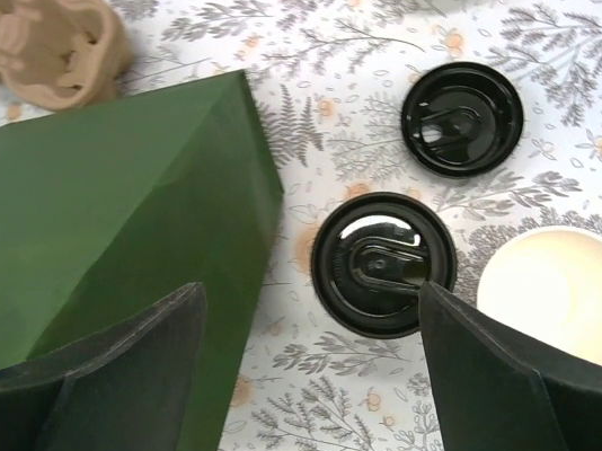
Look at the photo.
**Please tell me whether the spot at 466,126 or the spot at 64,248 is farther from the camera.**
the spot at 466,126

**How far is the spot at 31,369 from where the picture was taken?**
approx. 0.079 m

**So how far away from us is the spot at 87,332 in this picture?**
approx. 0.147 m

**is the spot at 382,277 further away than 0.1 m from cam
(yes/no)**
yes

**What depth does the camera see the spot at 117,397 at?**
approx. 0.086 m

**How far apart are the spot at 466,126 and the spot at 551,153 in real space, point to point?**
approx. 0.067 m

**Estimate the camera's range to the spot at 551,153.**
approx. 0.330 m

